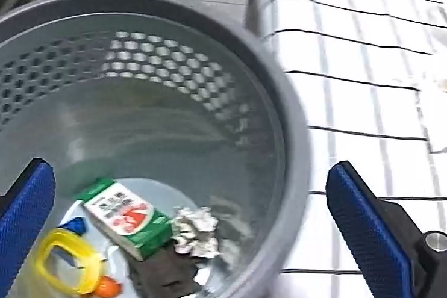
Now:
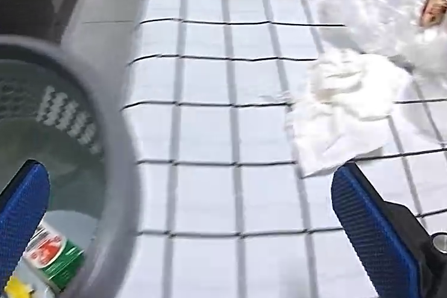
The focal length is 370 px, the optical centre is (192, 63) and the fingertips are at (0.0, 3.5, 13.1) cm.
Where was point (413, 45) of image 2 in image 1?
out of view
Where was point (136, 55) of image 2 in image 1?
[277, 27]
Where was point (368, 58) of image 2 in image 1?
out of view
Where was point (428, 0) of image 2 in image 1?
out of view
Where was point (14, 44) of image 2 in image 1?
out of view
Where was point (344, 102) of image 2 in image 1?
out of view
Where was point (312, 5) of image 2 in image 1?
[419, 6]
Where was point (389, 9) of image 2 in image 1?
out of view
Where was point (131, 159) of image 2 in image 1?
[304, 121]
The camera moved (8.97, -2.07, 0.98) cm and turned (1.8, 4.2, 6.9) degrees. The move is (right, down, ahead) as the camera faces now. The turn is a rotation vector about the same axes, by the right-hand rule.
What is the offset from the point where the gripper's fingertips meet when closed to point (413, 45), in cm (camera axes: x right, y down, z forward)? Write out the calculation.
Match in image 1: out of view, so can't triangulate
Depth by eye ≈ 26.6 cm
Right of the camera ≈ 18.3 cm
Down from the camera ≈ -1.5 cm
From the fingertips = (right, down, depth) - fingertips = (18.3, -1.5, 26.6) - (0.0, 3.5, 13.1) = (18.3, -5.0, 13.5) cm
Between the fingers? no
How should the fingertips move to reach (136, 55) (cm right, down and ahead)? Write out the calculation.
Match in image 1: (277, 27)
Lens distortion: small
Without the rotation = (277, 27) rotated by (-1.8, -4.2, -6.9) degrees = (245, 31)
Disparity in x = 245 - 136 = 109 px
Pixels from centre = 245 - 192 = 53 px
Depth = (focal length · move right - pixels from centre · move ahead) / disparity = (370 · 8.97 - 53 · 0.98) / 109 = (3318.9 - 51.94) / 109 = 3266.96 / 109 = 30.0 cm
Right of the camera = (x - centre x) · depth / focal length = (136 - 192) · 30.0 / 370 = -4.5 cm
Down from the camera = (y - centre y) · depth / focal length = (55 - 63) · 30.0 / 370 = -0.6 cm
From the fingertips = (right, down, depth) - fingertips = (-4.5, -0.6, 30.0) - (0.0, 3.5, 13.1) = (-4.5, -4.1, 16.9) cm
Between the fingers? no
